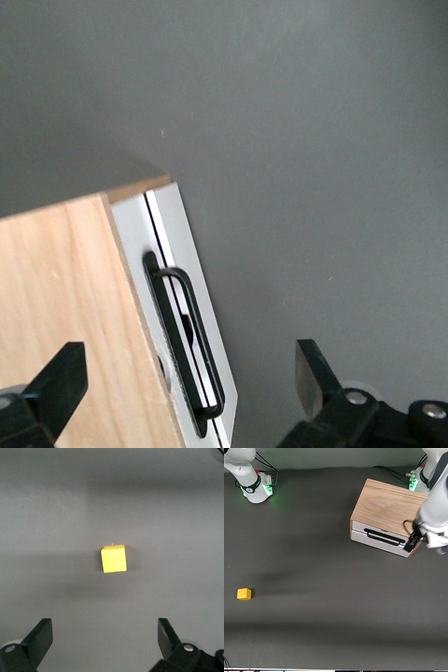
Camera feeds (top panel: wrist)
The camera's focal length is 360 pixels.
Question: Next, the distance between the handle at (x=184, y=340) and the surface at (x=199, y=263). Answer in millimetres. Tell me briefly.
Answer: Roughly 128 mm.

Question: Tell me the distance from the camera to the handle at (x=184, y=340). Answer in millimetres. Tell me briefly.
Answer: Somewhere near 382 mm.

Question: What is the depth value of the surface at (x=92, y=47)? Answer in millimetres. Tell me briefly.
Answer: Close to 466 mm.

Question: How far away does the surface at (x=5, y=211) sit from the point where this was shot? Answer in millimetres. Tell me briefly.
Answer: I'd estimate 530 mm.

